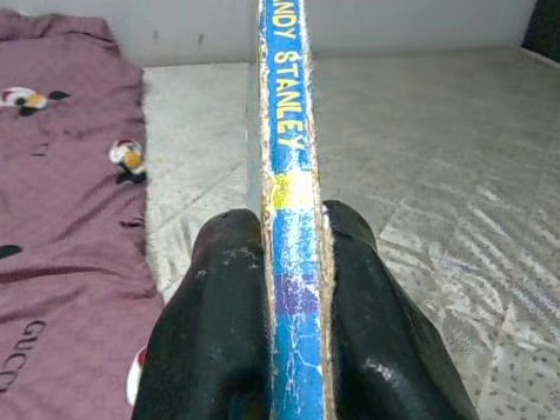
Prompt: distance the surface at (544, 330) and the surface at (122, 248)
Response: Around 521 mm.

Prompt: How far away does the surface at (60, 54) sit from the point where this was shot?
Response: Around 1023 mm.

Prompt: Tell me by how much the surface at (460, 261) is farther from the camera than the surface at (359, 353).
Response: Around 624 mm.

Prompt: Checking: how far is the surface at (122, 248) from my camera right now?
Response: Around 597 mm.

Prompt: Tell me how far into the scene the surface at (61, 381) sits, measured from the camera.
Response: Around 464 mm.

